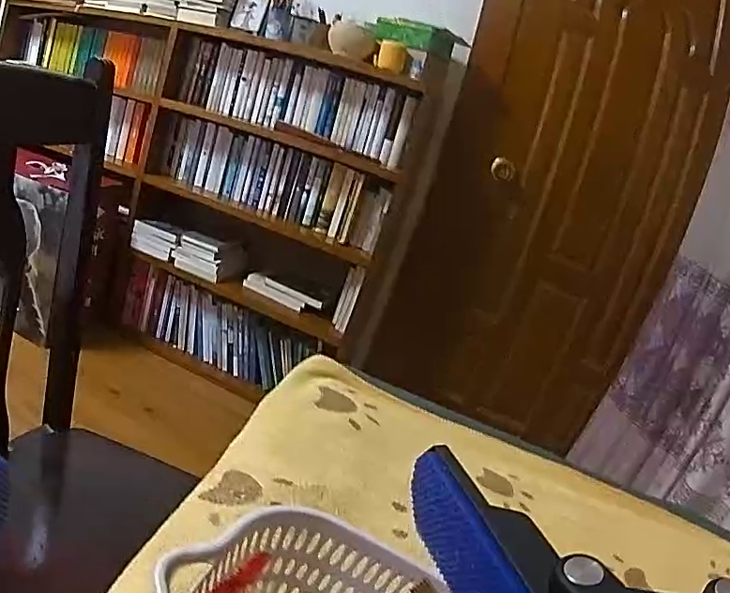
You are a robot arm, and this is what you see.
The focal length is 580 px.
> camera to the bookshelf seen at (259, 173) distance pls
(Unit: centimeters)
approx. 171.6 cm
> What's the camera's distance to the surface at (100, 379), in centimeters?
approx. 161.7 cm
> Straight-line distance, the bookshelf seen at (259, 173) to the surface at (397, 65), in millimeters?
approx. 539 mm
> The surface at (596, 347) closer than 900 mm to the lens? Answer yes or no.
no
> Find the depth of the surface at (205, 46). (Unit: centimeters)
approx. 164.8 cm
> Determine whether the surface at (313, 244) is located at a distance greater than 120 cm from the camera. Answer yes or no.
yes
